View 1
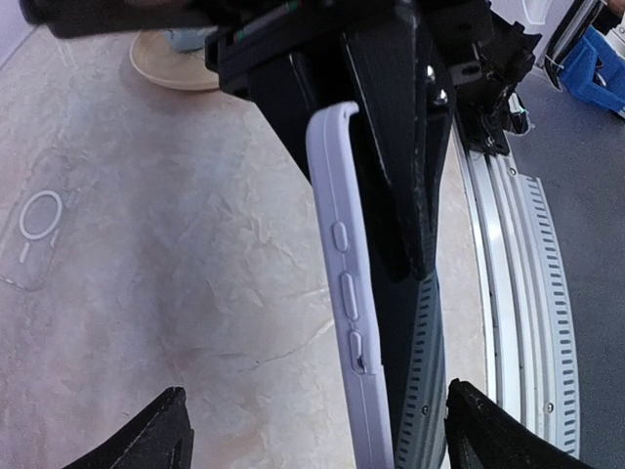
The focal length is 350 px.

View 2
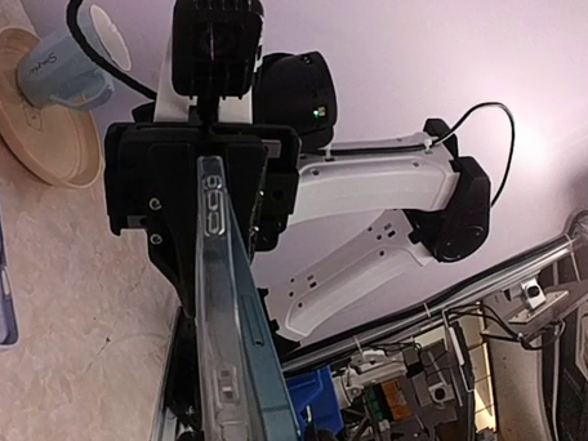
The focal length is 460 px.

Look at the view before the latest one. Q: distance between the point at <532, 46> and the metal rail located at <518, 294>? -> 278mm
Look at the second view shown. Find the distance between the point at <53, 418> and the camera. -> 289mm
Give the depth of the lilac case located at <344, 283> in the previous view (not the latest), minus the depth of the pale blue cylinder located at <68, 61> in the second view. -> -315mm
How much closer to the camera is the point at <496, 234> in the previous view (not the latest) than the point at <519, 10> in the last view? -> 273mm
